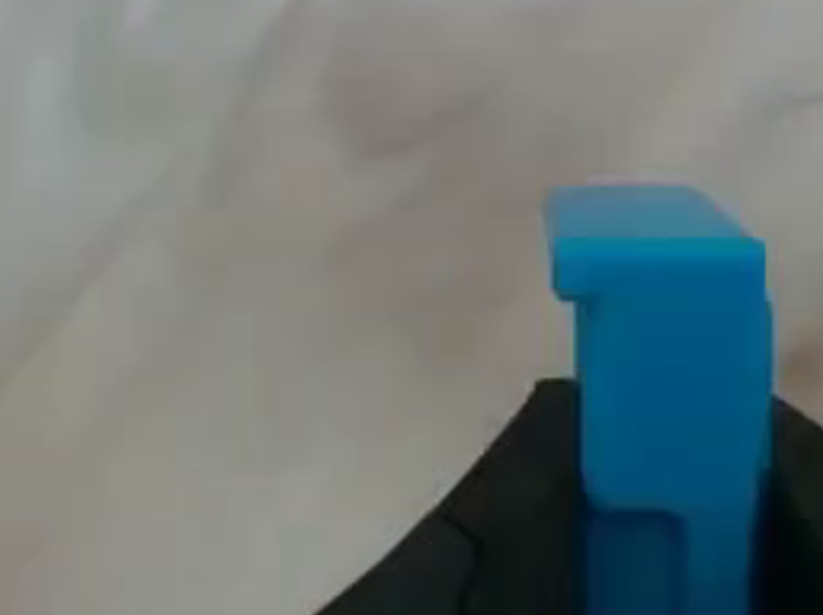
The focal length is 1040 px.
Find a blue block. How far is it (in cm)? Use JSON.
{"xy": [654, 401], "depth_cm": 8.0}
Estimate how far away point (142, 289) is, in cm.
14.0
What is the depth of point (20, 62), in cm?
13.5
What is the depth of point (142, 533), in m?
0.14
